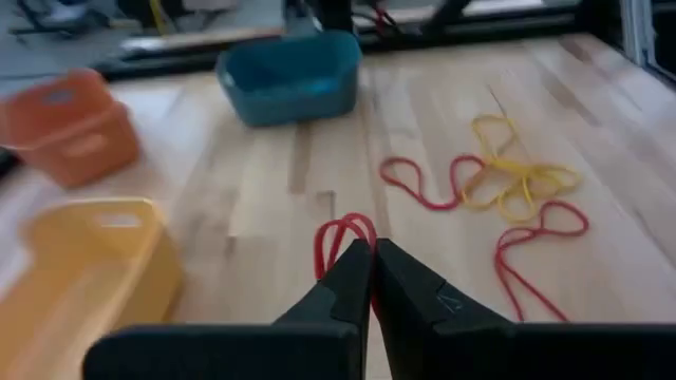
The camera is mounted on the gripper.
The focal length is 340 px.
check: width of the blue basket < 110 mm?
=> No.
